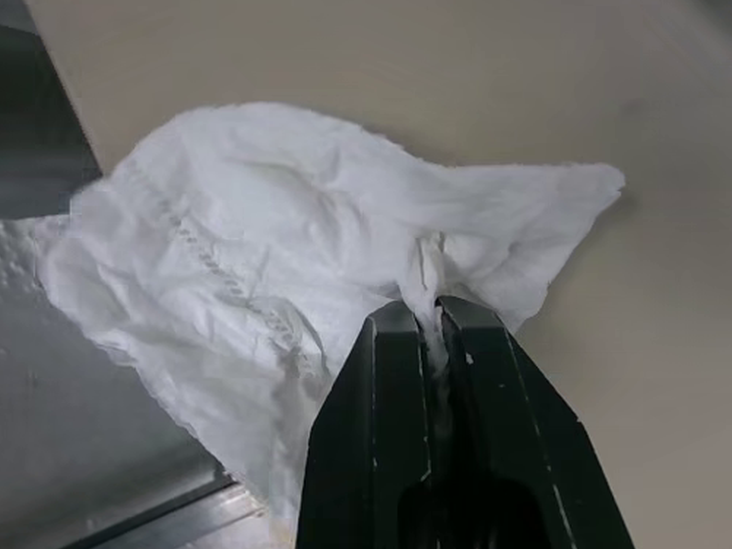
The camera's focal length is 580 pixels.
| front-most of the crumpled white tissue at <273, 246>, the point at <493, 476> | The point at <493, 476>. |
| the point at <566, 504> camera range | 59 mm. |
| the point at <151, 310> range from camera | 108 mm. |
| range the point at <566, 504> to the crumpled white tissue at <273, 246> | 65 mm. |
